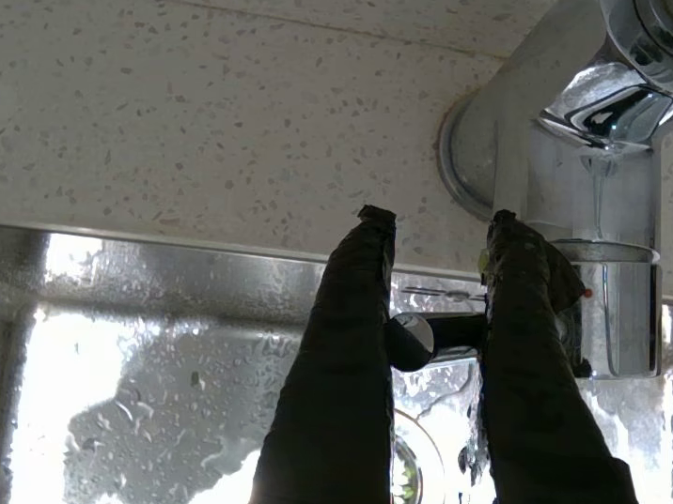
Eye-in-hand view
I want to know how far the spot at (14, 216) is from the camera. Measure in millimetres. A rough figure will do. Leave out the unit.
222
I want to know how far the spot at (263, 411) is from the camera. Measure in millimetres. A rough figure will do. Leave out the unit.
415
I want to know how far the spot at (626, 15) is from the camera. Measure in millimetres. A rough figure will do. Leave out the unit.
138
I want to know how far the spot at (417, 467) is from the camera. Measure in millimetres. A rough figure will do. Leave out the unit.
426
I want to know how far the spot at (619, 115) is from the camera. Measure in millimetres. A rough figure will do. Leave out the unit.
153
I want to know how far the spot at (595, 28) is from the camera. Measure in millimetres. A rough figure will do. Leave out the unit.
143
